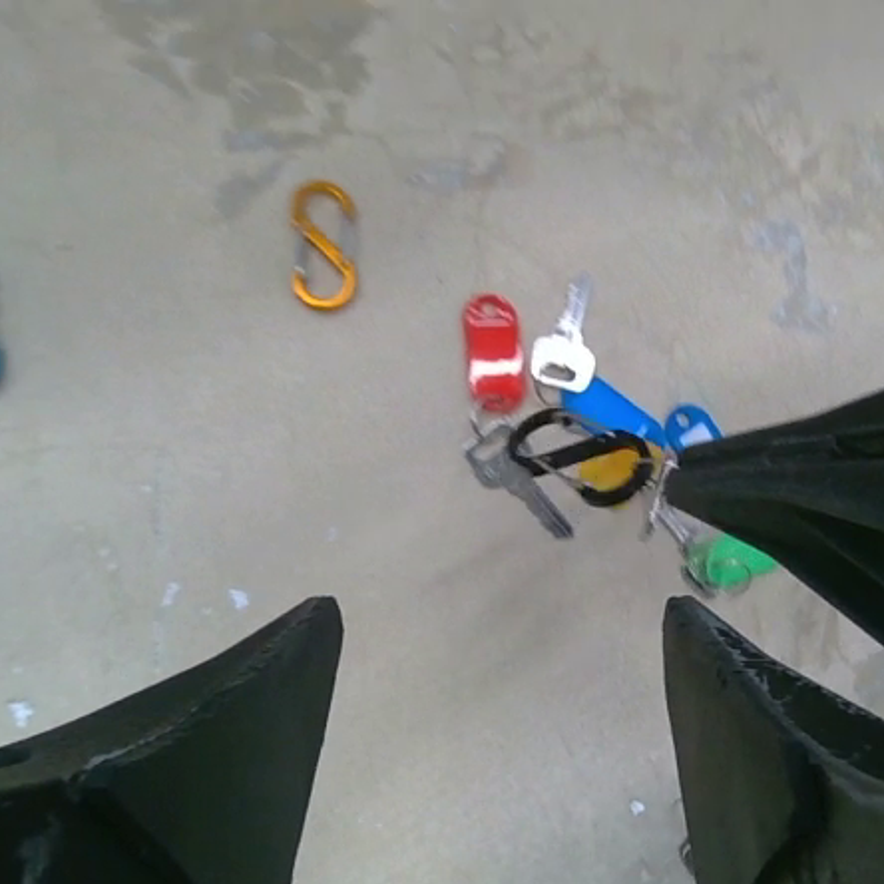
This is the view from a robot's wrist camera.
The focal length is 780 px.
If this image were a map with north pointing up, which of the bare silver key at x=486, y=456 or the orange S-clip at x=309, y=237 would lie further north? -> the orange S-clip
If you nudge a selection box from the bare silver key at x=486, y=456 to the orange S-clip at x=309, y=237 on this image using arrow keys, do you press right or left? -> left
Seen from the camera, does reaching the orange S-clip at x=309, y=237 from its right put the hand between the red-tagged key at x=490, y=327 and the orange S-clip at x=309, y=237? -> yes
